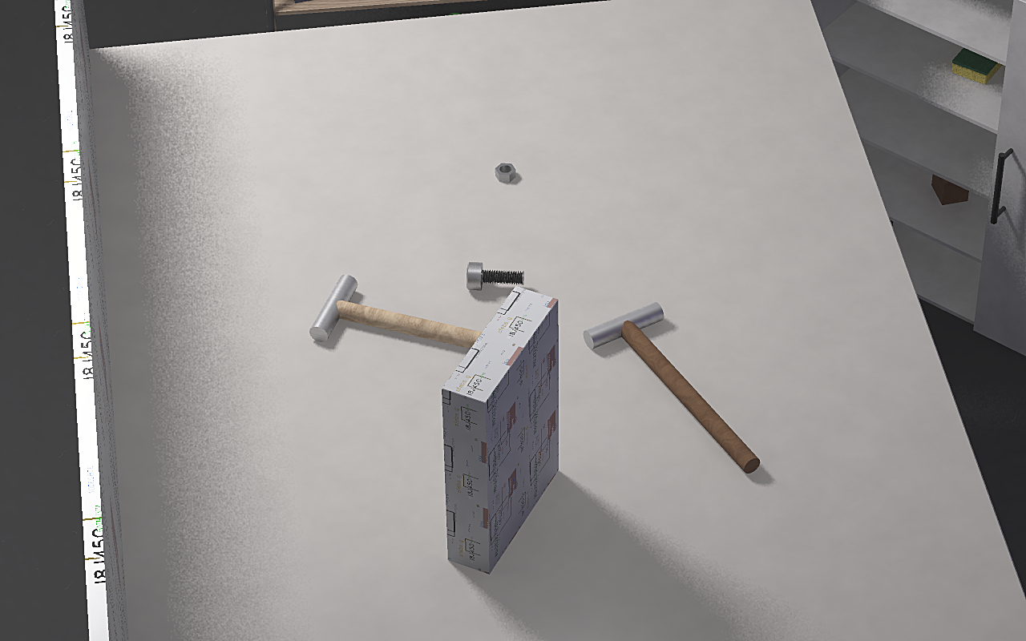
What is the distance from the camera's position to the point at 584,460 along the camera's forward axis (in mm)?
3929

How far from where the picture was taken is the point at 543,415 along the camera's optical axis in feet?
12.46

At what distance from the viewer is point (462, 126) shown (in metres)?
4.43

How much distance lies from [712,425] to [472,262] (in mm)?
436

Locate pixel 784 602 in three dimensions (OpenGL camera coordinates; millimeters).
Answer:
(330, -344, -3744)

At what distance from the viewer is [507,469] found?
373.1 cm

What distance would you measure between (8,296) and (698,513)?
1888 millimetres

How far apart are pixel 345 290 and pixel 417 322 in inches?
4.63

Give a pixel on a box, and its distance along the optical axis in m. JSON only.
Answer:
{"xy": [501, 429], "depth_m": 3.665}

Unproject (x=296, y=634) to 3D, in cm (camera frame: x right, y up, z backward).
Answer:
(-26.2, -38.0, -371.4)

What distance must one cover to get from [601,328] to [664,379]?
0.12 meters

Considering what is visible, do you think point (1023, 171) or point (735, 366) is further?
point (1023, 171)

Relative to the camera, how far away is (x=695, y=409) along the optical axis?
396.7 centimetres

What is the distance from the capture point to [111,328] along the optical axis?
13.530 feet

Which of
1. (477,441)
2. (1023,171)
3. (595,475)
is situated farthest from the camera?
(1023,171)

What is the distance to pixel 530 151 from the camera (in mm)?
4390

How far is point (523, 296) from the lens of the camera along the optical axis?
3.72 m

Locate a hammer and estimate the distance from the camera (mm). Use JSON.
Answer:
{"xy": [671, 377], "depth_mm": 4006}

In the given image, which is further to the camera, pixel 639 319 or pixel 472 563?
pixel 639 319
